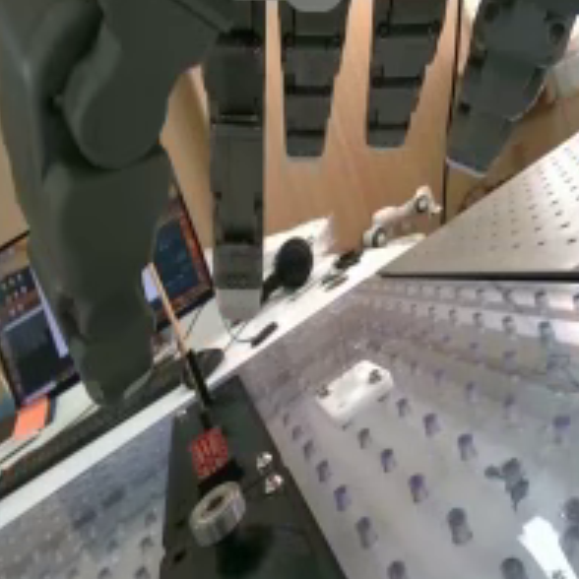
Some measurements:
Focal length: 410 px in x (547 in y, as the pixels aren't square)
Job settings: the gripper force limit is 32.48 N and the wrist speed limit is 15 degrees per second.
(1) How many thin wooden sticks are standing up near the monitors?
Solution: Just one
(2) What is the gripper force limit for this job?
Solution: The gripper force limit is 32.48 N.
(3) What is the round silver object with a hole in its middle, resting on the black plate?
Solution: It looks like a metal ring-shaped bearing.
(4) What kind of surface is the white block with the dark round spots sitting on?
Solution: A shiny metal surface with rows of holes
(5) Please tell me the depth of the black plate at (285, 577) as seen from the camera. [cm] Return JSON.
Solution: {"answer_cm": 14.1}
